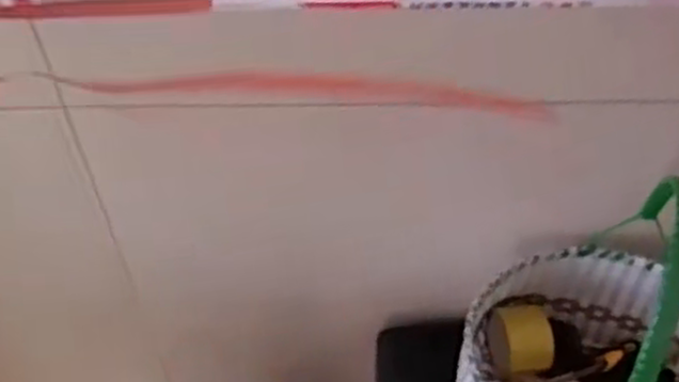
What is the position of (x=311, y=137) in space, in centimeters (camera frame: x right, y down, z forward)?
(-4.4, -8.1, 123.0)

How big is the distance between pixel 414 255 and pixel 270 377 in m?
0.344

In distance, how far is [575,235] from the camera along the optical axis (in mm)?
1099

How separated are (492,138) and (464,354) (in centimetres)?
33.8

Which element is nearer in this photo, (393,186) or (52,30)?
(52,30)

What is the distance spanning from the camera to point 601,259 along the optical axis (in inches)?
40.14

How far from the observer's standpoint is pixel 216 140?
1.194m

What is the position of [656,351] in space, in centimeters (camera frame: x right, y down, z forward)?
(27.3, 14.0, 69.0)

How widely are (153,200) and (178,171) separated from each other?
0.060m

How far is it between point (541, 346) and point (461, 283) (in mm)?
201

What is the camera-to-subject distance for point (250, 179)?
124.5 cm

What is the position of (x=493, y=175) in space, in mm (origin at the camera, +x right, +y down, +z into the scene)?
(221, -21, 1152)

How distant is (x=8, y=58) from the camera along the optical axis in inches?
30.65

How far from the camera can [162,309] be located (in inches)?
50.91

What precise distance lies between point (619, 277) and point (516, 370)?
0.186 meters

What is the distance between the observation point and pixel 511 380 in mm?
1082

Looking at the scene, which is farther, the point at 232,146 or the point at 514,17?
the point at 232,146

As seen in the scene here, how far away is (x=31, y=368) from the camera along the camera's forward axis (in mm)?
1229

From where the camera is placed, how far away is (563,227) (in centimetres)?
111.0

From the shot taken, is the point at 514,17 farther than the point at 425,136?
No

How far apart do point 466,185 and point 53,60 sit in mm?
618
